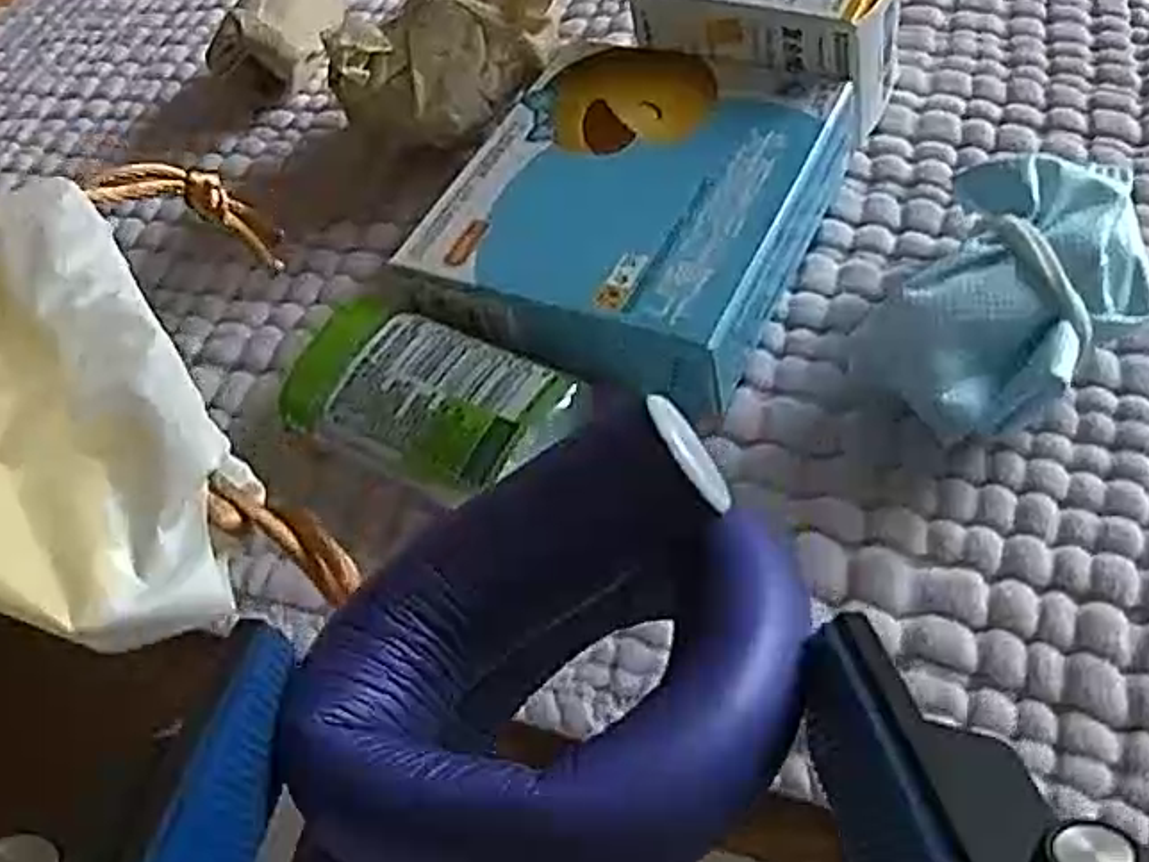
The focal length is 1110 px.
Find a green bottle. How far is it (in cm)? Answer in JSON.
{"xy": [434, 397], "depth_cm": 20.5}
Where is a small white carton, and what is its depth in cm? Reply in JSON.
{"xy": [762, 11], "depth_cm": 22.2}
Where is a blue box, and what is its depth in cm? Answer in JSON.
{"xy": [646, 234], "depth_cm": 20.8}
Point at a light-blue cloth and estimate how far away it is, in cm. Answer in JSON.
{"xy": [1023, 286], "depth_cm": 17.7}
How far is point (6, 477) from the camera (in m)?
0.176
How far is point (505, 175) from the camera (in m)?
0.228
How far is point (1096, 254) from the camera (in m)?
0.175
